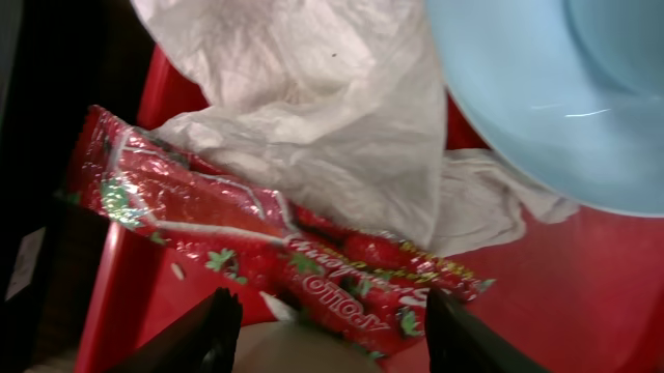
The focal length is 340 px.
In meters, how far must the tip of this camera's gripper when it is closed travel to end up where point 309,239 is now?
0.02

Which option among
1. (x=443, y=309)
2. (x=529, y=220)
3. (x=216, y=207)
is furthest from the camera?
(x=529, y=220)

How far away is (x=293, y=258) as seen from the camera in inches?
4.20

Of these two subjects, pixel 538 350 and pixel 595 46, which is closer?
pixel 595 46

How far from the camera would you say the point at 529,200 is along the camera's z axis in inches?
4.64

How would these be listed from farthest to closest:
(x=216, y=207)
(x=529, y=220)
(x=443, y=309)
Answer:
(x=529, y=220) > (x=216, y=207) > (x=443, y=309)

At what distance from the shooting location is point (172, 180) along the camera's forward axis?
3.86 inches

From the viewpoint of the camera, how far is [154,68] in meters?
0.10

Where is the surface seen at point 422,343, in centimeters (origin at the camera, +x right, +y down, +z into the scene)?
(3.9, 6.7, 14.5)

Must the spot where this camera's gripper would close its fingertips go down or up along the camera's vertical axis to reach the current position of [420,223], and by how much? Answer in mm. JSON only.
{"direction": "up", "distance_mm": 23}

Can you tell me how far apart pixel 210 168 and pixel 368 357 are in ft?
0.30

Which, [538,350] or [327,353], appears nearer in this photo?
[327,353]

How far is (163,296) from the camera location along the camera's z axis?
0.13m

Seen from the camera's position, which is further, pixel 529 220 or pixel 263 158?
pixel 529 220

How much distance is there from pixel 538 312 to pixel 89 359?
179 mm

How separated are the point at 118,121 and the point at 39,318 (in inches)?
4.04

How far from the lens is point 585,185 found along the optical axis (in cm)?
11.5

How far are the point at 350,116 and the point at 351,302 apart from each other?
6.2cm

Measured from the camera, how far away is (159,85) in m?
0.10

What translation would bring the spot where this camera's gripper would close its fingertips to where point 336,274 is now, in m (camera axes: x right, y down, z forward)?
(0.002, -0.006, 0.014)

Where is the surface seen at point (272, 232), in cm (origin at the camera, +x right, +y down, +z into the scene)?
(-1.8, 1.4, 10.2)

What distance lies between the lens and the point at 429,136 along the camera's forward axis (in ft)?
0.33

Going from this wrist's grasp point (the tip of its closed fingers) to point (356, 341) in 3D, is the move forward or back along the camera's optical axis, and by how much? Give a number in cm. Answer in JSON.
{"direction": "forward", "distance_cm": 2.8}

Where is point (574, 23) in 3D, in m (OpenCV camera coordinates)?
(0.078, -0.053, 0.108)

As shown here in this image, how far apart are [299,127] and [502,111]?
7.1cm

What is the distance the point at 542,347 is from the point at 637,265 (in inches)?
2.06

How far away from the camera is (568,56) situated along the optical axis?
113mm
